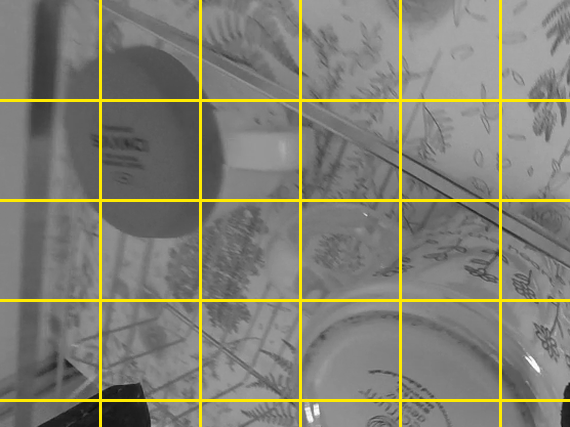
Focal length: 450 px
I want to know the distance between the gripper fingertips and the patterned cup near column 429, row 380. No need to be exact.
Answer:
Roughly 4 cm.
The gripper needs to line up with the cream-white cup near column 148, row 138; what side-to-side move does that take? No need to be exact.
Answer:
Best guess: 9 cm left.
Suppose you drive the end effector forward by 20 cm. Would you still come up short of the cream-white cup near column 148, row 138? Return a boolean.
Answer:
False
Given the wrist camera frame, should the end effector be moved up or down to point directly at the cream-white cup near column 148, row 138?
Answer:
Up, toward the cream-white cup near column 148, row 138.
